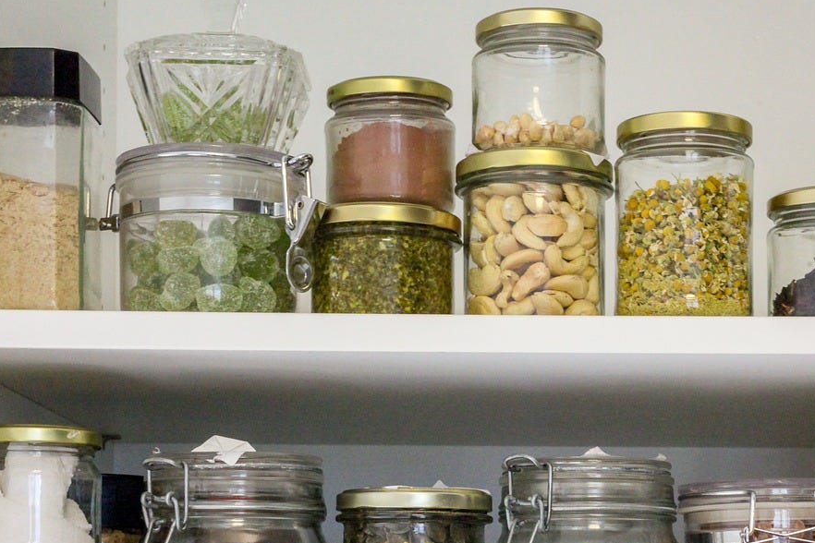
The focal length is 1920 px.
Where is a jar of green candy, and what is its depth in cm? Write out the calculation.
Location: (212, 228)
Endpoints: (101, 223), (311, 231)
Apparent span = sqrt((311 - 101)**2 + (231 - 223)**2) = 210 px
Physical span ~ 12.4 cm
Distance = focal length * physical span / apparent span = 1920 * 12.4 / 210 = 113.4 cm
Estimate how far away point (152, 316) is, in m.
1.084
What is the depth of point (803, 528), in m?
1.146
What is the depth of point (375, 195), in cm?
115.3
